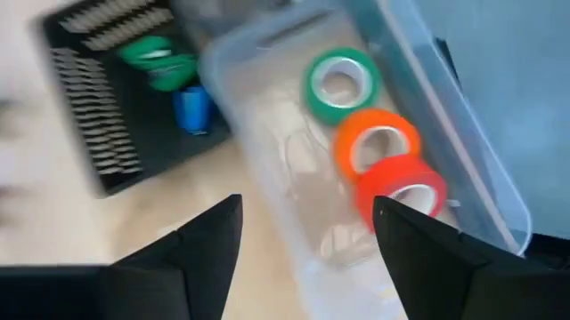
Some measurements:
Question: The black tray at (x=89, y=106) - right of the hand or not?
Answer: Nope.

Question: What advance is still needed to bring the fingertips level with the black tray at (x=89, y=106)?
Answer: About 14.0 centimetres.

